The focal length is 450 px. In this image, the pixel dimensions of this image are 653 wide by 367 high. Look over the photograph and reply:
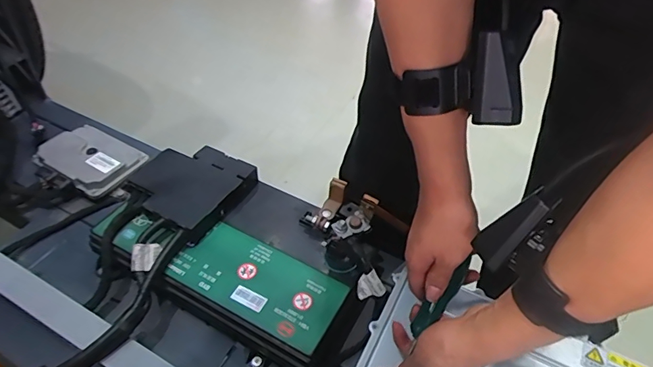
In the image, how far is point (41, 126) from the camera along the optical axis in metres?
0.802

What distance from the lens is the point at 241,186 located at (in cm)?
64.8

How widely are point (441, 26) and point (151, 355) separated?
465 mm

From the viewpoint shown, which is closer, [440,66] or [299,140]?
[440,66]

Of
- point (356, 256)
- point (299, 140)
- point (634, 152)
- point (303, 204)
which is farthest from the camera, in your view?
point (299, 140)

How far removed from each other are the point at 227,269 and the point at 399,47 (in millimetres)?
361

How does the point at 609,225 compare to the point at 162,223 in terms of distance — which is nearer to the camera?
the point at 609,225

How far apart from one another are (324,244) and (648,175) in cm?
41.0

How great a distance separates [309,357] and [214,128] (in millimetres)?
1125

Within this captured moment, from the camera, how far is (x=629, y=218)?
248 millimetres

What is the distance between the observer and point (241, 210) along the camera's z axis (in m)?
0.647

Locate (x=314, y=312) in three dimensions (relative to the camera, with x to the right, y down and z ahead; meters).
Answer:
(-0.015, 0.154, 0.543)

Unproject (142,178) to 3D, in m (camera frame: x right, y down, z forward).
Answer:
(-0.261, -0.007, 0.643)

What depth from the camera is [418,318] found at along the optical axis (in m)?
0.444

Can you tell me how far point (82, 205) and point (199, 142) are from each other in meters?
0.763

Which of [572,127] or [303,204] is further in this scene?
[303,204]

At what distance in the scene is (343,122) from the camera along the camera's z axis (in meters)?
1.375

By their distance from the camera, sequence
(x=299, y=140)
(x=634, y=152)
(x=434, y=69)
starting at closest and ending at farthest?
(x=634, y=152) < (x=434, y=69) < (x=299, y=140)

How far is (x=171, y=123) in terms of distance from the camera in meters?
1.387

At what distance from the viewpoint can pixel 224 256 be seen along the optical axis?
1.937 ft

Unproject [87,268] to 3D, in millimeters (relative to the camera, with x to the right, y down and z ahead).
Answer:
(-348, 124, 660)

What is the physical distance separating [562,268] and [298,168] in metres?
0.996
